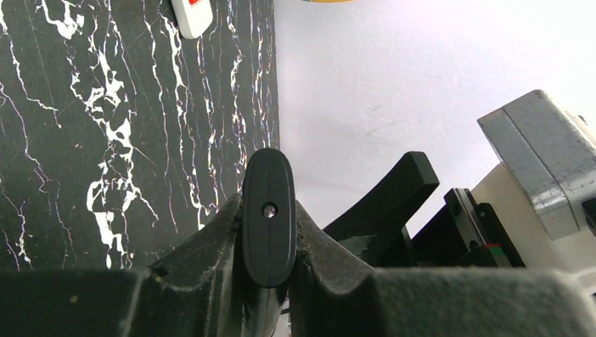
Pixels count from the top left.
depth order the spot at pixel <37, 107> vs the spot at pixel <257, 49> - farther: spot at pixel <257, 49>
the spot at pixel <451, 252> observed depth (centimeters): 19.3
the spot at pixel <150, 142> depth (from camera) (centimeters): 30.2
line length the spot at pixel <535, 234> to the spot at pixel <451, 252> (centimeters): 4.8
closer to camera (the spot at pixel <230, 244> vs the spot at pixel <87, 274>): spot at pixel <87, 274>
the spot at pixel <535, 234> camera depth (centimeters): 15.1
